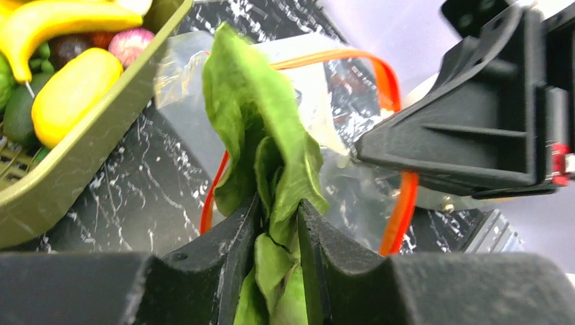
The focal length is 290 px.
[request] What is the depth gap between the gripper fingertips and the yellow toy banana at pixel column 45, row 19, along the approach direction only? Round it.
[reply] Estimated 0.25 meters.
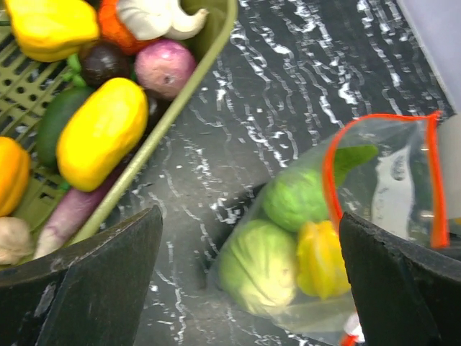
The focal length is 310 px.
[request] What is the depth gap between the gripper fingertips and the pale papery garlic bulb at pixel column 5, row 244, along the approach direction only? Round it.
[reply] Estimated 0.06 meters.
